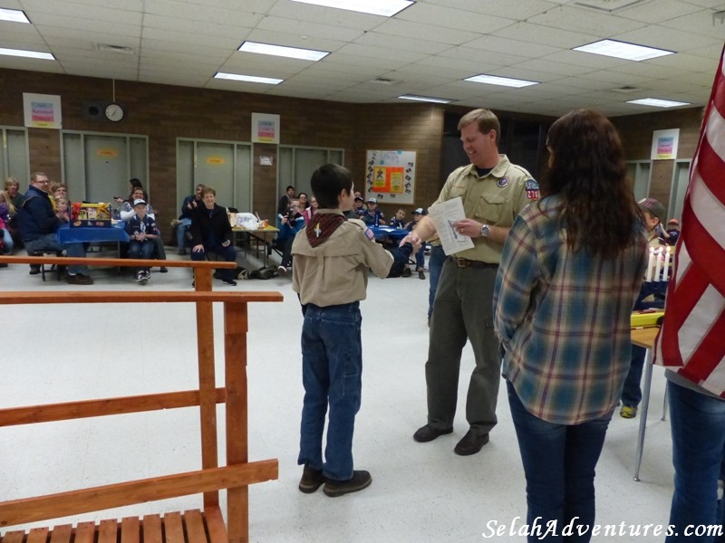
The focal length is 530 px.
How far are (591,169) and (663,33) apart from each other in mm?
5280

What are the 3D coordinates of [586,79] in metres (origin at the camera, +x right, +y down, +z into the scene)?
(3.33, -2.86, 7.80)

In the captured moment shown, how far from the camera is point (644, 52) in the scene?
628cm

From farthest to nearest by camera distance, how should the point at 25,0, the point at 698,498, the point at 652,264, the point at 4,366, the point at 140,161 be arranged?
1. the point at 140,161
2. the point at 25,0
3. the point at 4,366
4. the point at 652,264
5. the point at 698,498

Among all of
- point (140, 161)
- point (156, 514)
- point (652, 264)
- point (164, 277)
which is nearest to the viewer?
point (156, 514)

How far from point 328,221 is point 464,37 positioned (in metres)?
4.72

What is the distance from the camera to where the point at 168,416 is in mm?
2873

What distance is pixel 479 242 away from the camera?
241cm

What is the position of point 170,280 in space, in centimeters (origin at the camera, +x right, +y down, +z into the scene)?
(-246, 11, 673)

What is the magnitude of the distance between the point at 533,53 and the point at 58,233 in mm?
6183

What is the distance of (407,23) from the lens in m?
5.52

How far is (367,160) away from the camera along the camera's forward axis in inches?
431

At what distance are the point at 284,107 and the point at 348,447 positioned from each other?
9.19 metres

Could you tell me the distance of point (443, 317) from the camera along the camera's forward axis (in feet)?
8.57

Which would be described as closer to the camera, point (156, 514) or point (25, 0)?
point (156, 514)

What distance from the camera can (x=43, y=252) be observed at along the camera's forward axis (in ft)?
21.4

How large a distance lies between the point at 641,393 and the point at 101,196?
369 inches

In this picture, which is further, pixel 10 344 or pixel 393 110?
pixel 393 110

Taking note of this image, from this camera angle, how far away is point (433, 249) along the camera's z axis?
4.67 metres

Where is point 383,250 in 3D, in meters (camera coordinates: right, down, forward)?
(0.09, -0.09, 2.19)

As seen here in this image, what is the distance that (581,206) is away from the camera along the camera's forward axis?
1374 mm

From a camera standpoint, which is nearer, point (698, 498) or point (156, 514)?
point (698, 498)

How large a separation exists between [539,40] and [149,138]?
6891mm
